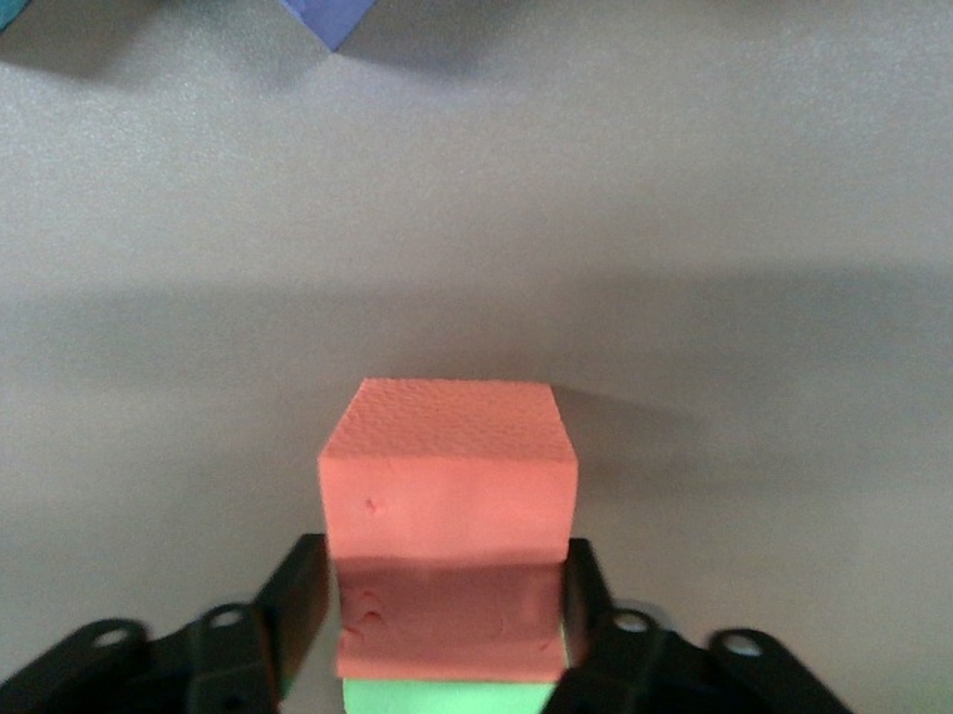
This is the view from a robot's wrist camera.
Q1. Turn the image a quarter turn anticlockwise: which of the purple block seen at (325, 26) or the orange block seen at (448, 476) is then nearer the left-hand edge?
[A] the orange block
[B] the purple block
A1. B

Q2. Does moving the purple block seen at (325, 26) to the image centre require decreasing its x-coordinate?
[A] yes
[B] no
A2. B

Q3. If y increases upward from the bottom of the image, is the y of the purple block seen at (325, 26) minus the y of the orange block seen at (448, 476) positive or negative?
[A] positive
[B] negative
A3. A

